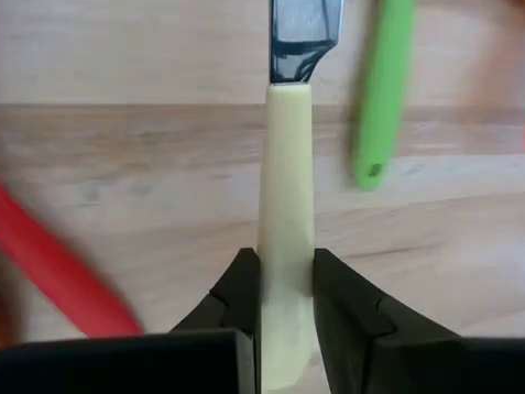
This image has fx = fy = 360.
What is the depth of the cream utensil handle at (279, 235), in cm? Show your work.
Real span ~ 1.4 cm
Endpoints: (258, 236), (312, 235)
Span in pixels = sqrt((312 - 258)**2 + (236 - 235)**2) = 54 px
Depth = focal length * real span / span in pixels = 360 * 1.4 / 54 = 9.3 cm
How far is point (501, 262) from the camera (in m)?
0.214
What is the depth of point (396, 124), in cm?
14.1
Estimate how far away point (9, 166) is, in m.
0.110
